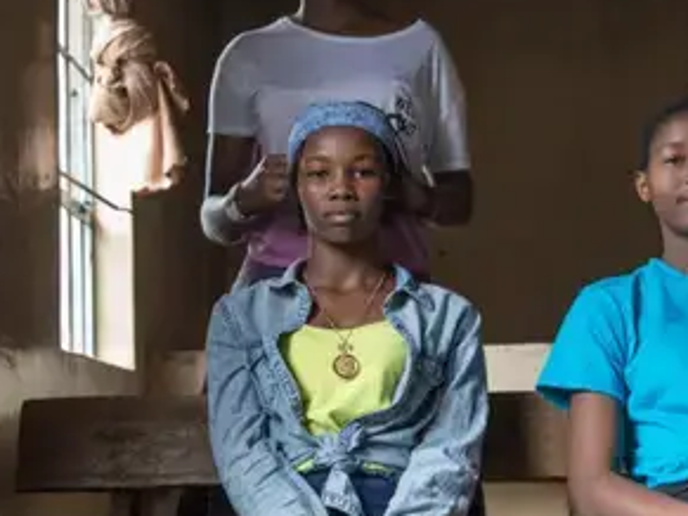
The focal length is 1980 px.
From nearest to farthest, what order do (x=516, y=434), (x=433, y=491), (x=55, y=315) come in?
1. (x=433, y=491)
2. (x=516, y=434)
3. (x=55, y=315)

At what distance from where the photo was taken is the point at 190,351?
269 inches

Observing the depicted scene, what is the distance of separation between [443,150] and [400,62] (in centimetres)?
16

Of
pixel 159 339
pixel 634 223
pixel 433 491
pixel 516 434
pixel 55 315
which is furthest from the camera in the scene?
pixel 634 223

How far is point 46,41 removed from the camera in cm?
397

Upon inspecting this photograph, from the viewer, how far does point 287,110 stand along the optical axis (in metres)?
3.11

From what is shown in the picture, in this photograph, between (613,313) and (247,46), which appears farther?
(247,46)

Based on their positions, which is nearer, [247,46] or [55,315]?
[247,46]

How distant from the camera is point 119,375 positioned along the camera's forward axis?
5.33 m

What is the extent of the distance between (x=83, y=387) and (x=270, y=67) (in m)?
1.60

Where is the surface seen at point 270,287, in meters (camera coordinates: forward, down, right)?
(2.72, 0.04, -0.10)

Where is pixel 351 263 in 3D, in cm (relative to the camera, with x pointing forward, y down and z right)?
(274, 1, 1)

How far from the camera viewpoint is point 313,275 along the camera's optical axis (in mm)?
2758

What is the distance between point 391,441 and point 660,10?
748 cm

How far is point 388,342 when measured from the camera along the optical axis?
2655mm

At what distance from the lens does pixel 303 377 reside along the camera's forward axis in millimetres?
2650

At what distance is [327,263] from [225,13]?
7.00 m

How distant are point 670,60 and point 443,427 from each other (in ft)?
24.2

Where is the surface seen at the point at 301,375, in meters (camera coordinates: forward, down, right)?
(2.65, 0.16, -0.06)

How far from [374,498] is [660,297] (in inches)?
19.2

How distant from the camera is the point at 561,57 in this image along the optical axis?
975cm

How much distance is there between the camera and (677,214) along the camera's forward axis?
2.69 m
